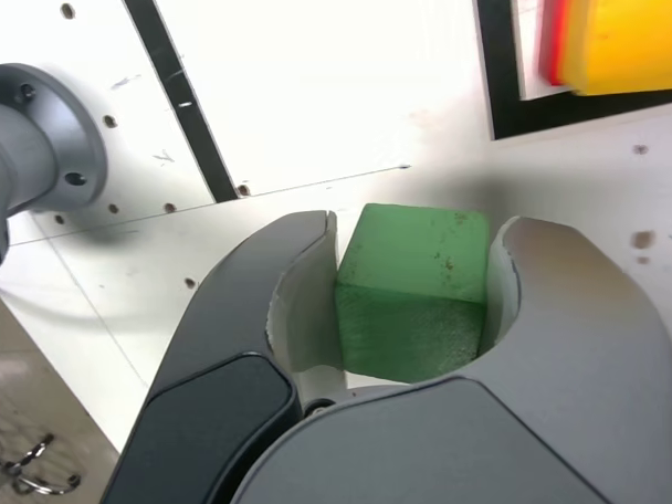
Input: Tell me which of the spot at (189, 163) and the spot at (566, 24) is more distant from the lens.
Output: spot at (189, 163)
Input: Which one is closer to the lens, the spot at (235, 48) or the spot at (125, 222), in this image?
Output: spot at (235, 48)
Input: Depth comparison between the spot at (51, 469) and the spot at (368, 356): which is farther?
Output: spot at (51, 469)
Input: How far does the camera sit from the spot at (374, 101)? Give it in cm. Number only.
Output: 24.9
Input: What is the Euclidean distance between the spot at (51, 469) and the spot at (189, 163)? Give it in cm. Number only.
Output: 262.0
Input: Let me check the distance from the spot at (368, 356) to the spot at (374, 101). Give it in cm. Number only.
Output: 17.3
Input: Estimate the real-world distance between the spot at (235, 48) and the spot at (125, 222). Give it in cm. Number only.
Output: 16.8
